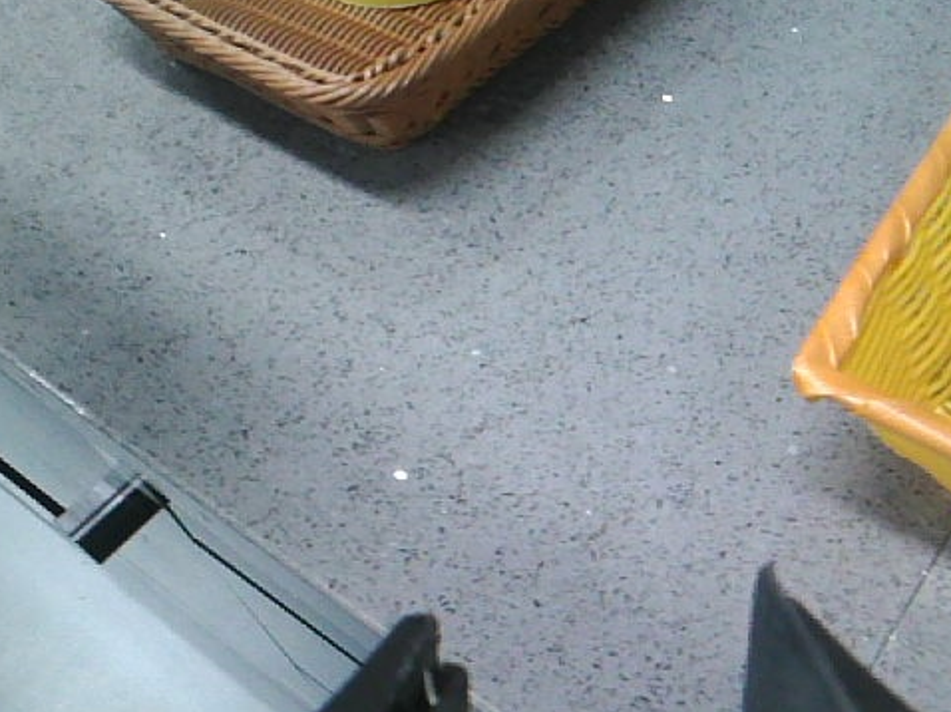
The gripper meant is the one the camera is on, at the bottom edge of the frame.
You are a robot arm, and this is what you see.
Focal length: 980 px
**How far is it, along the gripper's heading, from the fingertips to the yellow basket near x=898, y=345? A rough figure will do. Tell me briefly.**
About 218 millimeters along the axis.

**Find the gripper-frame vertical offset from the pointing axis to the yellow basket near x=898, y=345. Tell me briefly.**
Move 24 millimeters down.

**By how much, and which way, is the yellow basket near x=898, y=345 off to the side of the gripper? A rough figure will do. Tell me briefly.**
Maybe 101 millimeters to the right.

